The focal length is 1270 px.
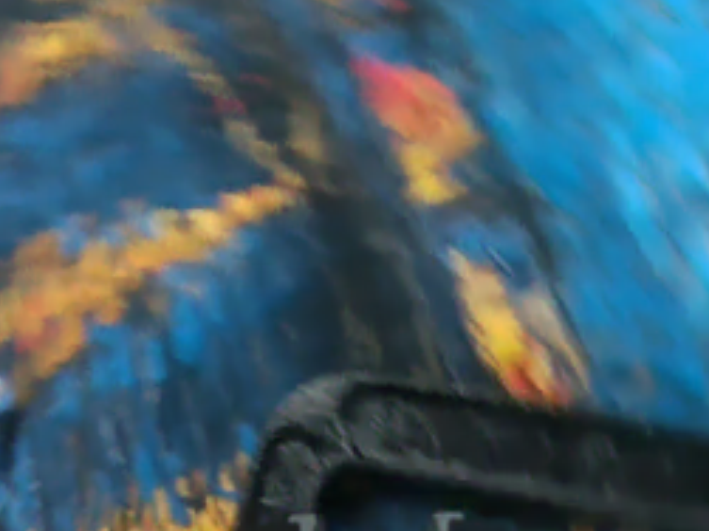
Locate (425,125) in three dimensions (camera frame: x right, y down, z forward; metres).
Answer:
(0.033, -0.066, 0.599)

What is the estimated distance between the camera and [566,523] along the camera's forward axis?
0.52m

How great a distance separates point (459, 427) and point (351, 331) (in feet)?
0.23

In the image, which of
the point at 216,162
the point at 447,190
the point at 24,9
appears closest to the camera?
the point at 447,190

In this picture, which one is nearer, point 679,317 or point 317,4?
point 679,317

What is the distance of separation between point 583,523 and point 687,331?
0.298 feet

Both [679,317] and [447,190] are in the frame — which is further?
[447,190]

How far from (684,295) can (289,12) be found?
0.25m

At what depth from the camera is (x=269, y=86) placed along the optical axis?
63.1cm

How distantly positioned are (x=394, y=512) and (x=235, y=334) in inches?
4.43

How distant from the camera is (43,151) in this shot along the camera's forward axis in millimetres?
657

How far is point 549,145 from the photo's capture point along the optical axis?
1.896 feet

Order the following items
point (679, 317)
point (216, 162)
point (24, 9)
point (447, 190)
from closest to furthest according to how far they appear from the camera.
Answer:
point (679, 317), point (447, 190), point (216, 162), point (24, 9)

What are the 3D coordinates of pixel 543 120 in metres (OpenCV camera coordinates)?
(0.087, -0.067, 0.583)

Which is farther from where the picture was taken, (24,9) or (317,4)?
(24,9)

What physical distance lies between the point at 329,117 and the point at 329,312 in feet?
0.33

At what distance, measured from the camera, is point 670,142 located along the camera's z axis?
56.2 cm

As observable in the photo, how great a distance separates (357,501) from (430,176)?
151 mm

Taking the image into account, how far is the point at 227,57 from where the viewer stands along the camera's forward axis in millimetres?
645

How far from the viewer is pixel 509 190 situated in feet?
1.89

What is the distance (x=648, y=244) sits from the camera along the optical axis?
549mm

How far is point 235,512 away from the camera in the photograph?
56.2cm

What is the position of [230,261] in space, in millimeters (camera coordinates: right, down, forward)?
(-59, -2, 604)
